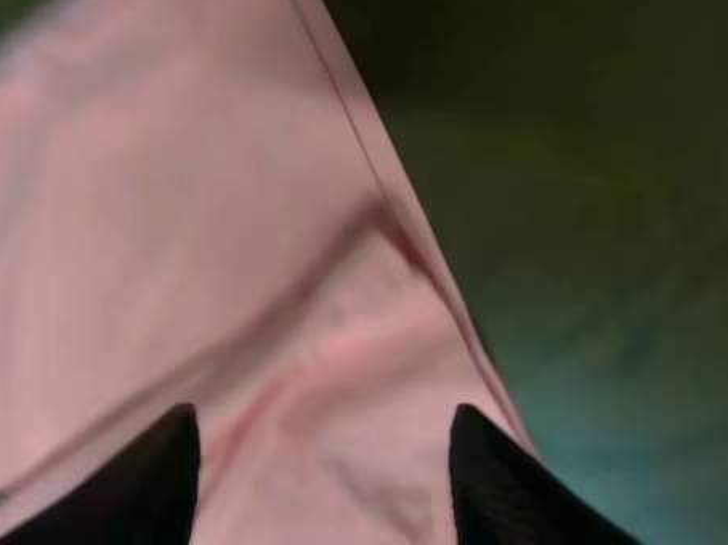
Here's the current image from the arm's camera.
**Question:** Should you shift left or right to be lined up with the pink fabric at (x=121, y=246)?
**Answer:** Left.

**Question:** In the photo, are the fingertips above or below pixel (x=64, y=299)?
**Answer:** Below.

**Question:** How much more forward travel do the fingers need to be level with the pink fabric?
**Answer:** Approx. 15.8 cm.

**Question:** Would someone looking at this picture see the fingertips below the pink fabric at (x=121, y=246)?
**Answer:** Yes.

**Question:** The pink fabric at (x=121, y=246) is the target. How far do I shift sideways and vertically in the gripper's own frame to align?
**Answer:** Left 9.9 cm, down 2.9 cm.

